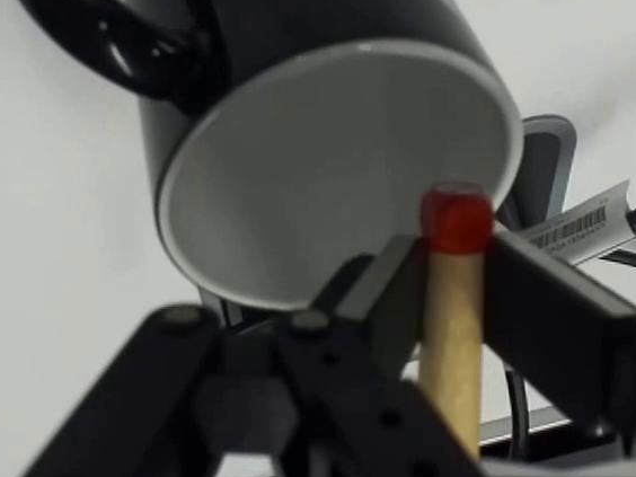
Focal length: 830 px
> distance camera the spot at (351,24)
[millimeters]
roughly 157mm
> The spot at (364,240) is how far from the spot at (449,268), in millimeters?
roughly 52mm
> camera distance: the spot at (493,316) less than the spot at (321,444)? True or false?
false
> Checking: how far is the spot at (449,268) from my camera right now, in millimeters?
roughly 174mm
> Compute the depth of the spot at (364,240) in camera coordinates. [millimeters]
roughly 224mm
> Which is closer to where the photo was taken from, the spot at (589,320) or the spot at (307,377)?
the spot at (307,377)
